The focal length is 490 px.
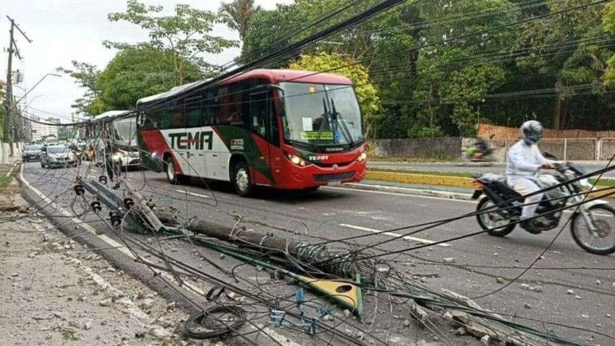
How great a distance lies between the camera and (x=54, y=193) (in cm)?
1447

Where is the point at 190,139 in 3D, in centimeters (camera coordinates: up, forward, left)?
(104, 1498, 358)

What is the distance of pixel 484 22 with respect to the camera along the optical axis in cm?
2858

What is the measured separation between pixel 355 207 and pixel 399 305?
5997 millimetres

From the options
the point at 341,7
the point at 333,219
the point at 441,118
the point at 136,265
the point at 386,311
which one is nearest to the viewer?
the point at 386,311

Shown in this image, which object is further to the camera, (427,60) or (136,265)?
(427,60)

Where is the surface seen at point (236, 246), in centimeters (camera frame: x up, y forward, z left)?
(-98, 650, 94)

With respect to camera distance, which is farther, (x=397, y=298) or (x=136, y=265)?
(x=136, y=265)

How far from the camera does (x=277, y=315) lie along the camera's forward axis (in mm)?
4098

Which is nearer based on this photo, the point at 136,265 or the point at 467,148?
the point at 136,265

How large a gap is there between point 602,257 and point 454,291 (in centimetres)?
239

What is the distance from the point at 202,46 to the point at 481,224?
22688 mm

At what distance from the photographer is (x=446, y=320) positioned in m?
4.03

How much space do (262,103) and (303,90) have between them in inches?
39.6

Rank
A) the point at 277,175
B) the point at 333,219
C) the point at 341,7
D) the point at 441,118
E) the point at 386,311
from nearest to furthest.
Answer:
the point at 386,311
the point at 341,7
the point at 333,219
the point at 277,175
the point at 441,118

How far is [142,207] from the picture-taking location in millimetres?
7582

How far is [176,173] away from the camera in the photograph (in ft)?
54.5

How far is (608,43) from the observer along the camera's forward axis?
24.2m

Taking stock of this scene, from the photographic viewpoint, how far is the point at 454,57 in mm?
28484

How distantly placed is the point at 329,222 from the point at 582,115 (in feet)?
102

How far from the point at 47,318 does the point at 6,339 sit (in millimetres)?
468

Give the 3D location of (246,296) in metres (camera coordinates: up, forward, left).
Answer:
(-1.20, 4.76, 0.59)

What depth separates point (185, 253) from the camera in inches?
263
